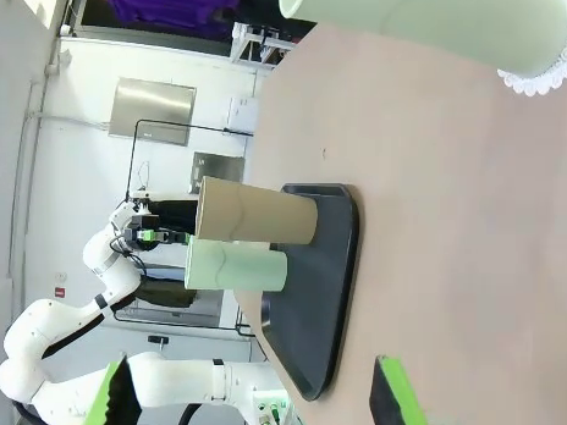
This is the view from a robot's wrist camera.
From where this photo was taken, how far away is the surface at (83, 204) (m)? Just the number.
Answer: 3.98
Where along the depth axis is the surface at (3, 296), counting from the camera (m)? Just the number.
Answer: 3.38
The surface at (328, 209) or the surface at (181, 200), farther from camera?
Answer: surface at (181, 200)
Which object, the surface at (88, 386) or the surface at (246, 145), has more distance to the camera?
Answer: surface at (246, 145)
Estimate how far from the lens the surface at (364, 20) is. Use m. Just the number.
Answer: 0.20
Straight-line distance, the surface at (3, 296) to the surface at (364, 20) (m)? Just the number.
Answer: 4.16
